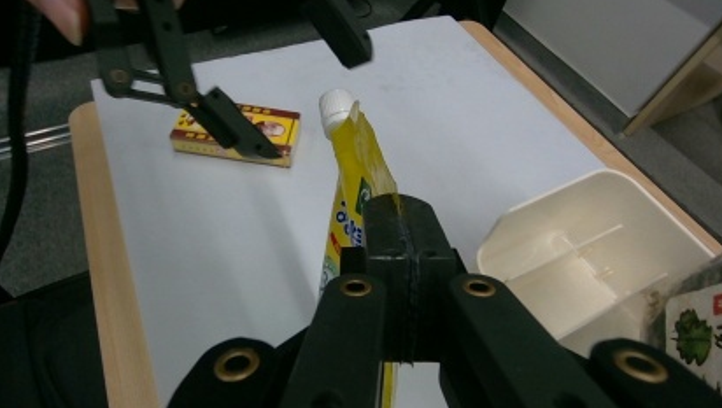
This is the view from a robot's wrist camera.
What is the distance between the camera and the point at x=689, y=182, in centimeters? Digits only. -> 130.6
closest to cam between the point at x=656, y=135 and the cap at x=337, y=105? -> cap at x=337, y=105
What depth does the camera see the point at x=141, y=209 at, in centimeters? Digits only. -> 34.9
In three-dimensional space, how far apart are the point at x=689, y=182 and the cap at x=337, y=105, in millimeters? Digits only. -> 1596
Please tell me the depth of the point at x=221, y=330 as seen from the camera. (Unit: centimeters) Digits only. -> 29.7
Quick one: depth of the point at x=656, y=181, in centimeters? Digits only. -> 129.9
